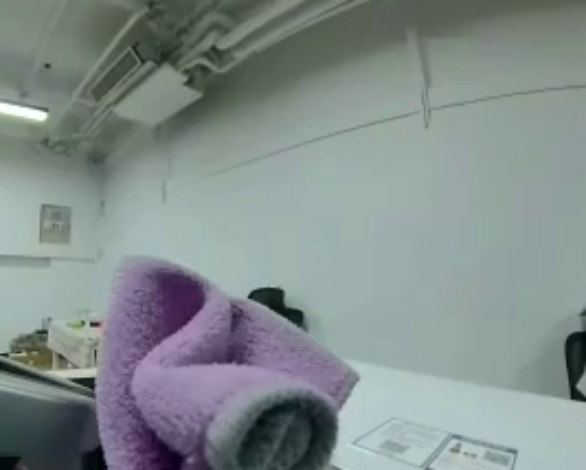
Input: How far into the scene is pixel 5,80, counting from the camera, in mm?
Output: ~2757 mm
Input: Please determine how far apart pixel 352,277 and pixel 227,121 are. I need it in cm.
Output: ~185.5 cm
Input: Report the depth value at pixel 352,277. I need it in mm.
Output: ~2100 mm
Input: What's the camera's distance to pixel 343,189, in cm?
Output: ~225.1 cm
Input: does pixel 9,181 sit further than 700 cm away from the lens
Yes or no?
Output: no
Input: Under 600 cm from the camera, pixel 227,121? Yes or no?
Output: yes
